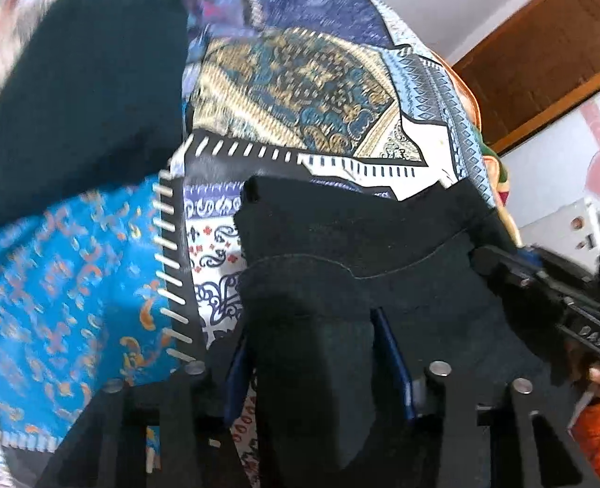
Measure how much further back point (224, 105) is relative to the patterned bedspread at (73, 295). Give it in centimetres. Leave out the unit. 4.1
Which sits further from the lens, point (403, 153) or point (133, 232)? point (403, 153)
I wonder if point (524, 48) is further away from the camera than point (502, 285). yes
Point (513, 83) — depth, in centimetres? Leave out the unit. 132.1
